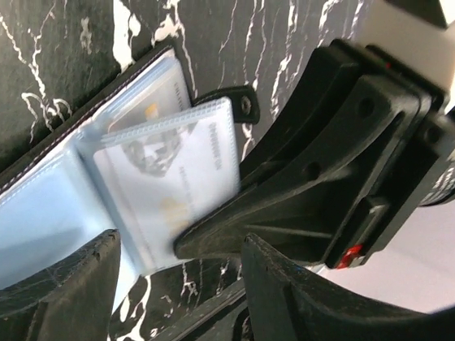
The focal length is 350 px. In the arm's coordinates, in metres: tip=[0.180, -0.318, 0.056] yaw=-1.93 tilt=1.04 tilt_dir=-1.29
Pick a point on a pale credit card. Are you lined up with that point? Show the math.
Pale credit card: at (171, 174)
Going straight down, the gripper lands at: (129, 223)
Gap right in the picture ≈ 0.010 m
Gap up in the picture ≈ 0.024 m
Picture right, in the arm's axes = (cos(yaw), sin(yaw)) = (cos(-1.93), sin(-1.93)) = (-0.352, -0.936)
Picture up, in the arm's axes = (-sin(yaw), cos(yaw)) = (0.936, -0.352)
Move = gap right · picture right + gap up · picture up = 0.010 · (-0.352, -0.936) + 0.024 · (0.936, -0.352) = (0.019, -0.018) m
New position = tip + move = (0.180, -0.318) + (0.019, -0.018) = (0.199, -0.336) m
Length of the move = √(0.019² + (-0.018)²) = 0.026 m
Lined up (within 0.02 m)? 0.026 ≥ 0.02, so no
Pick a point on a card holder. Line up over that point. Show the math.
Card holder: at (9, 235)
Going straight down, the gripper lands at: (129, 223)
Gap right in the picture ≈ -0.052 m
Gap up in the picture ≈ 0.010 m, ignoring height (the point only appears below the landing spot because of the viewpoint)
Picture right, in the arm's axes = (cos(yaw), sin(yaw)) = (cos(-1.93), sin(-1.93)) = (-0.352, -0.936)
Picture up, in the arm's axes = (-sin(yaw), cos(yaw)) = (0.936, -0.352)
Move = gap right · picture right + gap up · picture up = -0.052 · (-0.352, -0.936) + 0.010 · (0.936, -0.352) = (0.028, 0.045) m
New position = tip + move = (0.180, -0.318) + (0.028, 0.045) = (0.208, -0.273) m
Length of the move = √(0.028² + 0.045²) = 0.053 m
Lined up before the move (within 0.02 m)? 0.053 ≥ 0.02, so no
